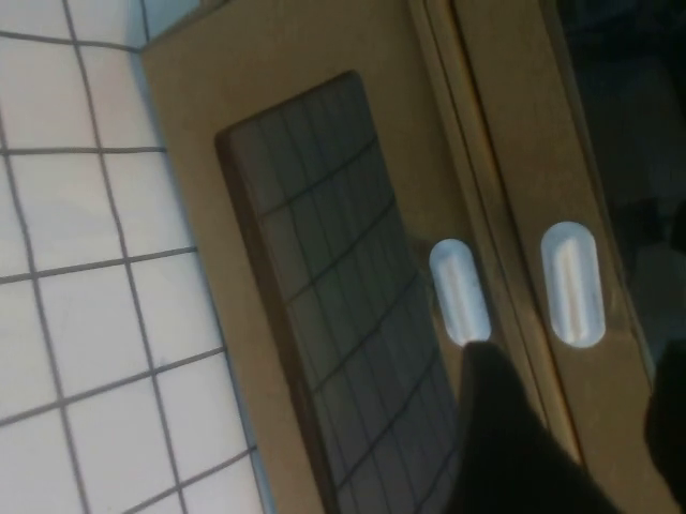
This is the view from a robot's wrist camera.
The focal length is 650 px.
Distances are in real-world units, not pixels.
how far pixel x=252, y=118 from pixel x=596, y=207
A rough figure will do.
My estimate is 6 inches.
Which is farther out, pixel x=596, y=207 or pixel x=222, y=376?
Looks like pixel x=222, y=376.
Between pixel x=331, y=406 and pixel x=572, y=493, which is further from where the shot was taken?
The more distant is pixel x=331, y=406.
